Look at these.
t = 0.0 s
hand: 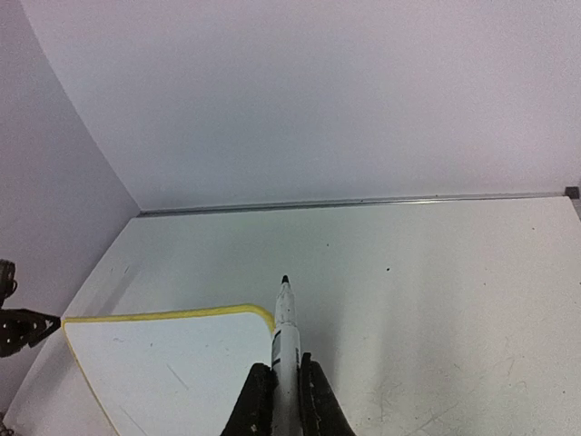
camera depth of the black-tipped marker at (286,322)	4.2 in.
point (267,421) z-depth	2.8 in.
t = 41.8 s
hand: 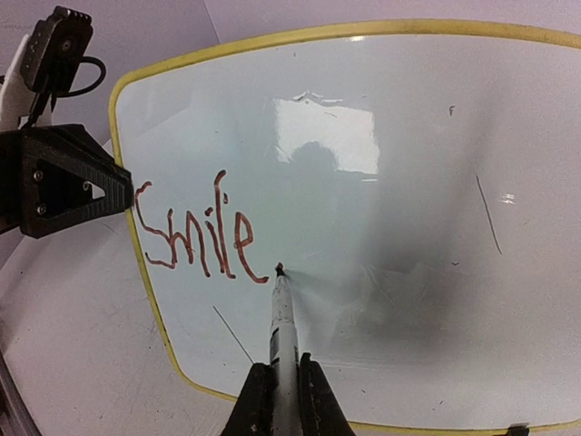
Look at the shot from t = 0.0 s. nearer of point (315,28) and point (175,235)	Point (315,28).
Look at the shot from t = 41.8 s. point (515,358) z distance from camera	4.4 in.
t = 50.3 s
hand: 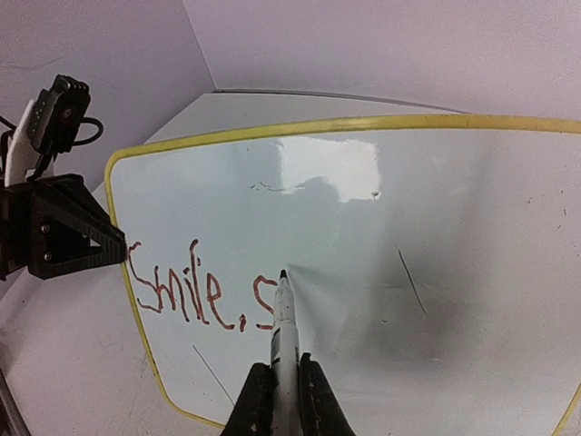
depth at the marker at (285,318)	4.6 in.
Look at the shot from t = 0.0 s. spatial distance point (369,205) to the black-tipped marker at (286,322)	19.9 in.
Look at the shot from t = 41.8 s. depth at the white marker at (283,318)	4.6 in.
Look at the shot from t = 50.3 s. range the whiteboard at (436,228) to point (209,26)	28.3 in.
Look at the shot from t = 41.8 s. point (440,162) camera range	4.0 in.
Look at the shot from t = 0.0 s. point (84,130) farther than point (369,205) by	6.3 in.
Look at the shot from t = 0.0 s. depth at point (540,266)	13.9 in.
